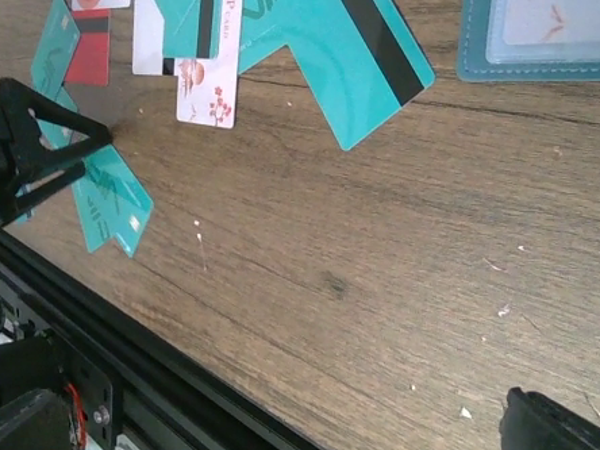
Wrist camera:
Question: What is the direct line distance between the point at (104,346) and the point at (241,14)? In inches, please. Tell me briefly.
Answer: It's about 11.0 inches.

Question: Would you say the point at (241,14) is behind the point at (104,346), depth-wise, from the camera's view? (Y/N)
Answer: N

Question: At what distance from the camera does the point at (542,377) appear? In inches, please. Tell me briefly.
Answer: 7.7 inches from the camera.

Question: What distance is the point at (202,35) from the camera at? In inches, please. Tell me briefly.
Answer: Maybe 11.9 inches.

